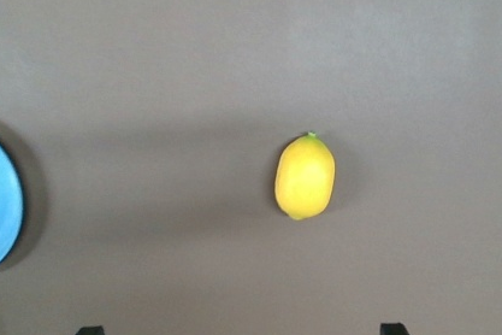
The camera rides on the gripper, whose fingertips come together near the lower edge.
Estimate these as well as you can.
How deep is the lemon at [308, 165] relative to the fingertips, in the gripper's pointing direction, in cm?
Approx. 30.3 centimeters

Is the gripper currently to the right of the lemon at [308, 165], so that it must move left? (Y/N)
N

